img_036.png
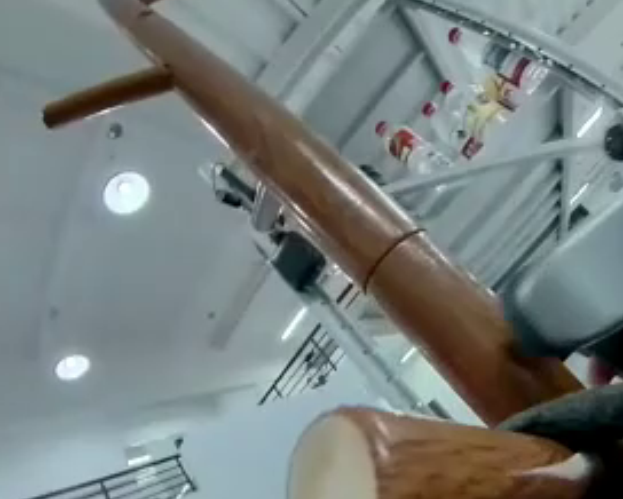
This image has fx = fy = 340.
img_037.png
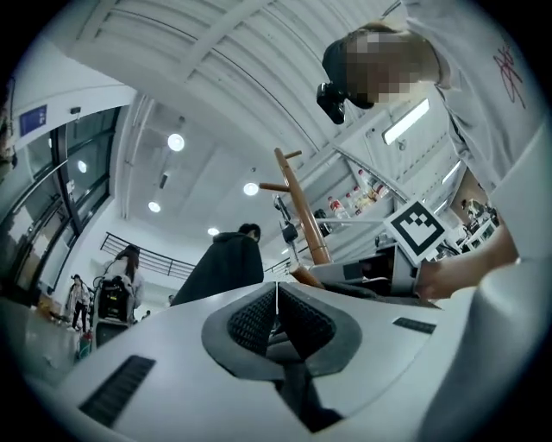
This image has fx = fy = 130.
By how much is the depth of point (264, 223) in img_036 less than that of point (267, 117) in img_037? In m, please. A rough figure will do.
0.58
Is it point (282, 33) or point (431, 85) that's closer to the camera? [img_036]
point (431, 85)
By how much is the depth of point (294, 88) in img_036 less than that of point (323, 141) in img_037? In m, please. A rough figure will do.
0.82
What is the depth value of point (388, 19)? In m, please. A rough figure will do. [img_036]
0.75
